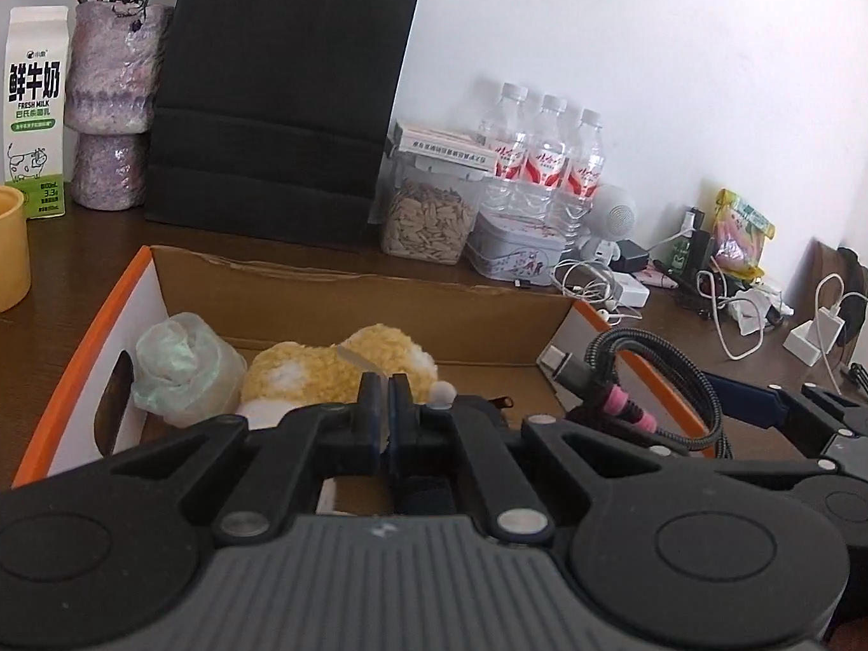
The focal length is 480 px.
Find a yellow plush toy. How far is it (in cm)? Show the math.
Pixel: (337, 365)
Edge pixels: (249, 367), (436, 362)
Size in the image = √((436 - 249)² + (367 - 362)²) = 187 px
Actual size ≈ 9.6 cm
Distance = focal length × actual size / size in the image = 480 × 9.6 / 187 = 24.6 cm
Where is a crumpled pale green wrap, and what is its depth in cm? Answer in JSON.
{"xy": [185, 372], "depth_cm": 21.6}
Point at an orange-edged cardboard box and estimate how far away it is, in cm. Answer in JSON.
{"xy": [89, 353], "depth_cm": 18.0}
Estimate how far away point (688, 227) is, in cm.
68.2
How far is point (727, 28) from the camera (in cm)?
57.1
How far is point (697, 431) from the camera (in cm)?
22.2
